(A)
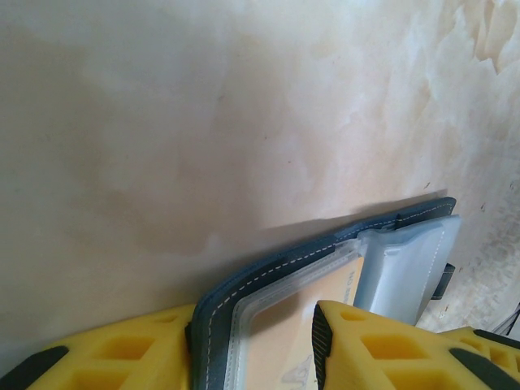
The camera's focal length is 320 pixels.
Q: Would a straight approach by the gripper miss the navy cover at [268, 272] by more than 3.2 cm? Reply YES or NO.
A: NO
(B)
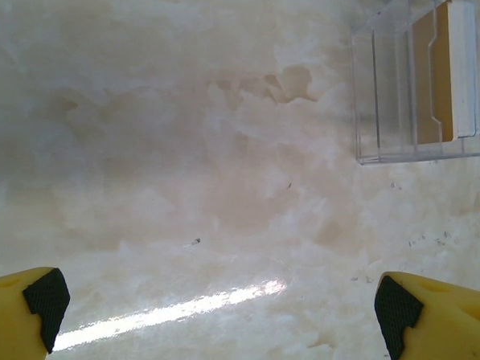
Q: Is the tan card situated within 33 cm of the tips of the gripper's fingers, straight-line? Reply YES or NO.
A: YES
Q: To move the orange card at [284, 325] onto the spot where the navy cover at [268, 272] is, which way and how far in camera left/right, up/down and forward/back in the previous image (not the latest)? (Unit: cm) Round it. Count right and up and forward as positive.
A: [-1, 2, -1]
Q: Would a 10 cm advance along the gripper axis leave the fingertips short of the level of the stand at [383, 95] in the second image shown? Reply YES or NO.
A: YES
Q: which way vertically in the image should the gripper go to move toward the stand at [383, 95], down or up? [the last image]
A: up
